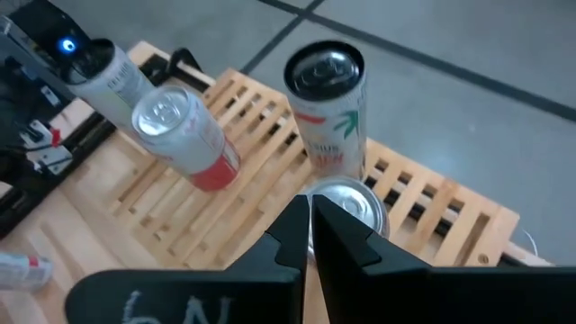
Width-wise, the dark can lid at (325, 67) comes in at 2.1in.
Seen from the camera, the dark can lid at (325, 67) lies at a depth of 7.7in.
As far as I can tell, the slim white can at (112, 90) is 10.1in from the camera.
